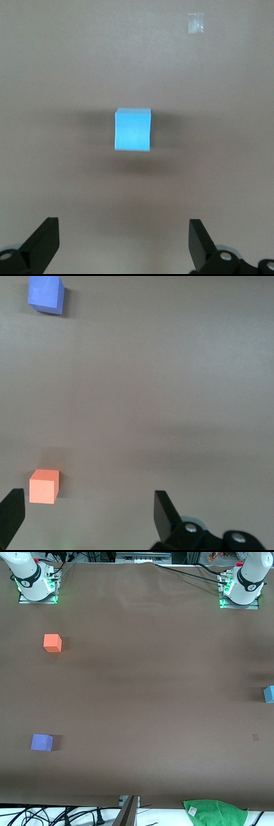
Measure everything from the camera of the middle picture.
Along the approach direction, how far is the orange block at 44,486 past the fingertips?
(A) 52.7cm (B) 35.9cm
=> (B)
By how much, and which way, is the orange block at 44,486 off to the side of the gripper?
(A) right by 13.5cm (B) left by 13.5cm
=> (B)
